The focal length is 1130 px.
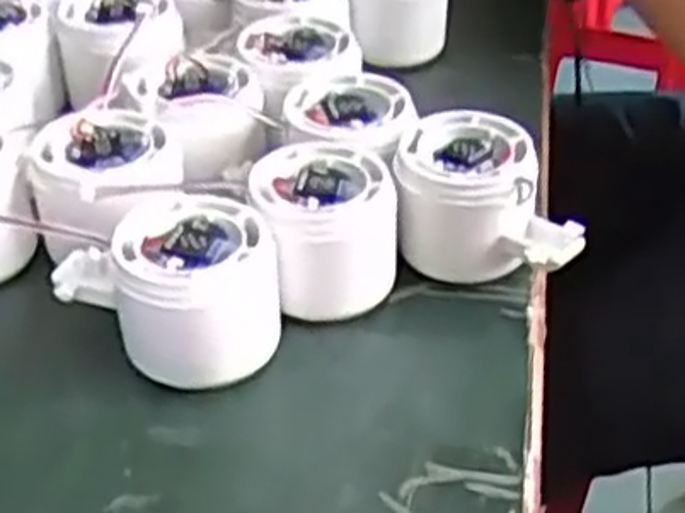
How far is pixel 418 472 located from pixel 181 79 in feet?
0.73

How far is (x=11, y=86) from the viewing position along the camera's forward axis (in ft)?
1.68

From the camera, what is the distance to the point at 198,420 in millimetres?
412

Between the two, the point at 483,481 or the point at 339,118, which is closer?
the point at 483,481

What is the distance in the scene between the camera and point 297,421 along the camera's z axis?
408 mm

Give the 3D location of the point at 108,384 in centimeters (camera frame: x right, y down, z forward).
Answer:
(-8.7, 4.8, 42.9)

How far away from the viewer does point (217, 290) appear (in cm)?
39.9

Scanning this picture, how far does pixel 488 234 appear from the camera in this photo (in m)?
0.46

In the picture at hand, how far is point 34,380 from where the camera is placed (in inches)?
17.51

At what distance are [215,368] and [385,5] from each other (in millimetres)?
267

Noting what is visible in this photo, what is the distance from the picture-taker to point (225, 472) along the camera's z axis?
391 mm

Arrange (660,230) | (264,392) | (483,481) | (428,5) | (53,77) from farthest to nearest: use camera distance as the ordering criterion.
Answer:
(660,230)
(428,5)
(53,77)
(264,392)
(483,481)

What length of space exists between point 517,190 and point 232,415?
0.14m

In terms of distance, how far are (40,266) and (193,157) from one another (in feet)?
0.26

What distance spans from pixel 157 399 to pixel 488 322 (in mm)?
133

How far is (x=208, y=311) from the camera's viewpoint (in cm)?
39.9

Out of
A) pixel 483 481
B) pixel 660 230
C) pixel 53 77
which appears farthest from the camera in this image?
pixel 660 230

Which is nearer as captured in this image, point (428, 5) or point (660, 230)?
point (428, 5)

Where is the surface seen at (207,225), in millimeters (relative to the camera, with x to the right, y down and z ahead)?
(-49, -11, 423)

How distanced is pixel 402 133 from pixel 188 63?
106 millimetres

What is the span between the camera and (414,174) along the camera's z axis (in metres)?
0.45

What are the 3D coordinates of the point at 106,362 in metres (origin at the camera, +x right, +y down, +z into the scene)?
(-0.089, 0.040, 0.434)

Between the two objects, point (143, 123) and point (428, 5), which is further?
point (428, 5)
